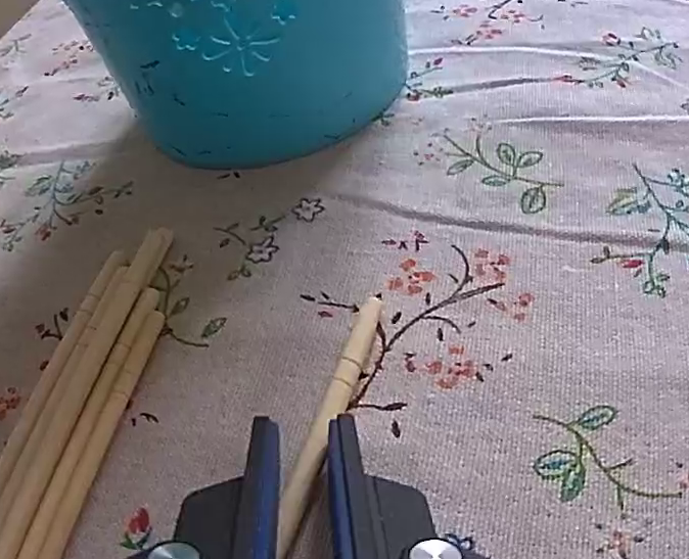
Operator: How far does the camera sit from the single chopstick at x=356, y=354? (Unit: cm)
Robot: 14.4
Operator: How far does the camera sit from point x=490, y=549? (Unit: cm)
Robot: 10.9
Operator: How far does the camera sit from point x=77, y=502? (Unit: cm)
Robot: 13.1
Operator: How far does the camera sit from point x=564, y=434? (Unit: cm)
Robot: 12.0
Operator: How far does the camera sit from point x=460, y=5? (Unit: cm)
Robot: 23.6
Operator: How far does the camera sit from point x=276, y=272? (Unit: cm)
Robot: 16.6
